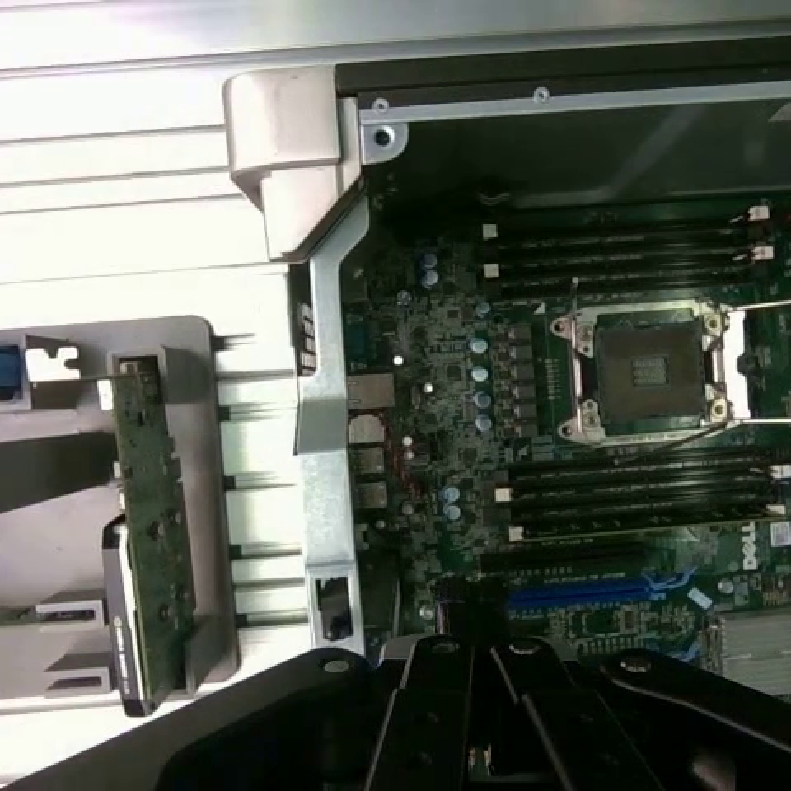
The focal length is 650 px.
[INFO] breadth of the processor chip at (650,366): 5.7 centimeters
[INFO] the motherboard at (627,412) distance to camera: 34.8 centimeters
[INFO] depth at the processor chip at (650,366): 34.8 centimeters
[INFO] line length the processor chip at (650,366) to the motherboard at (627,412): 2.8 centimeters
